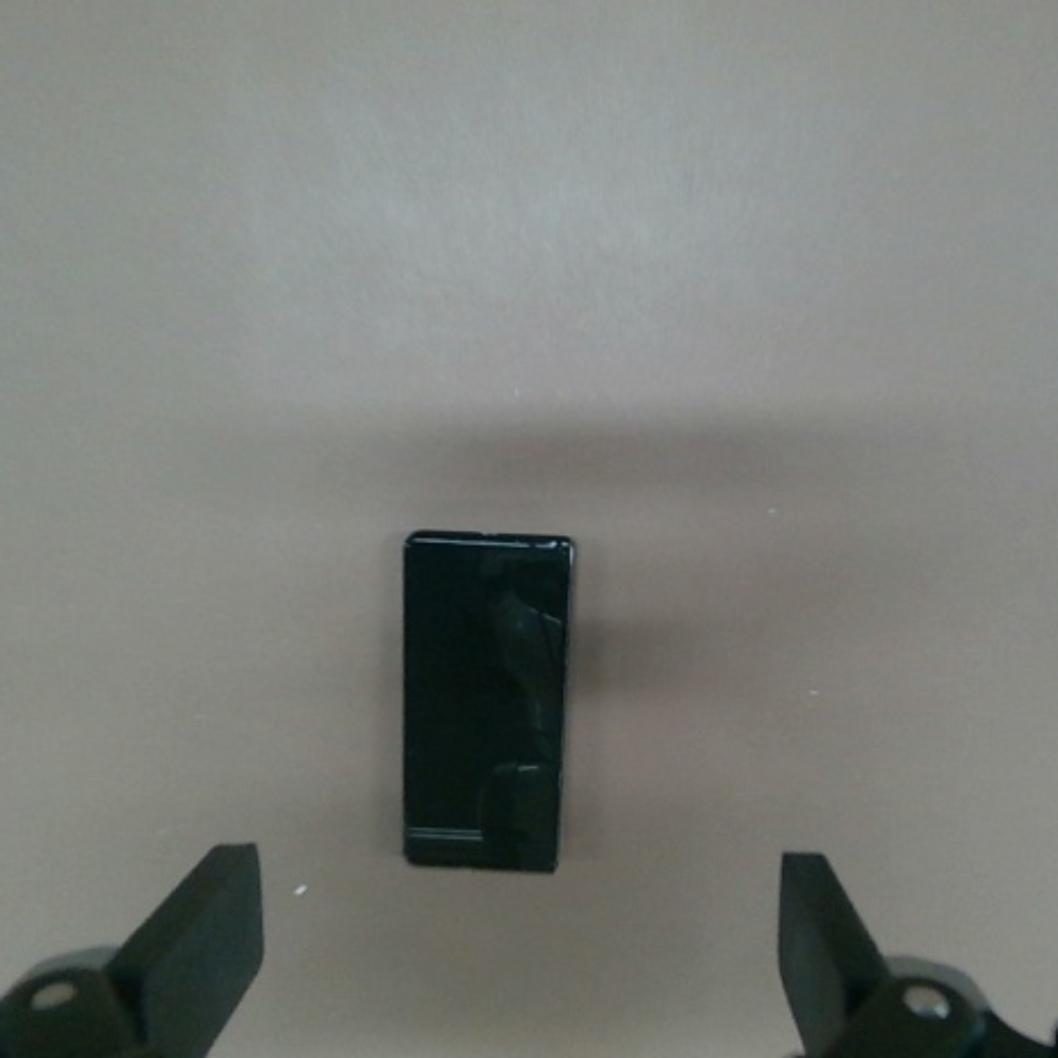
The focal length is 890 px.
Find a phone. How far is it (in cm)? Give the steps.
Location: (489, 701)
Edge pixels: (404, 698), (566, 705)
Size in pixels = sqrt((566 - 404)^2 + (705 - 698)^2) = 162 px
Physical size: about 7.1 cm
Depth = focal length * physical size / size in pixels = 890 * 7.1 / 162 = 39.0 cm
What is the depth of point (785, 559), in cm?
38.2
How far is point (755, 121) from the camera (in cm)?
33.9
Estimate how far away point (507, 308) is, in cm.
35.5
